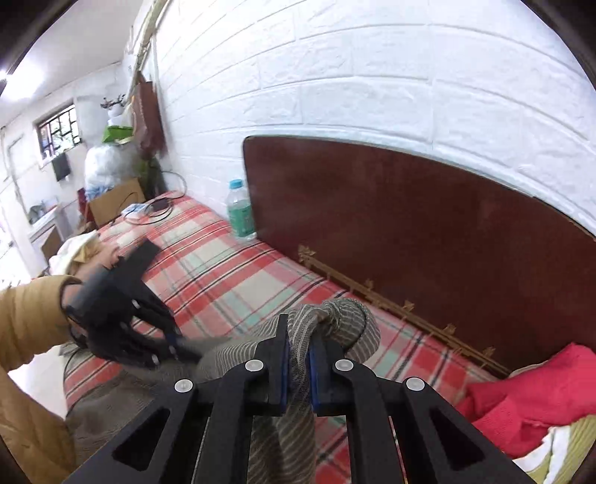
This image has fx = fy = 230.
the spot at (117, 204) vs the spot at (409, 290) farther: The spot at (117, 204)
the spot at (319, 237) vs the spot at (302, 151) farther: The spot at (319, 237)
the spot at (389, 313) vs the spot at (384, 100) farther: The spot at (389, 313)
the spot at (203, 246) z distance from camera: 55.7 cm
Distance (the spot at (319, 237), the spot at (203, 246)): 31.9 cm
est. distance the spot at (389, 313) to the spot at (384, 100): 30.9 cm
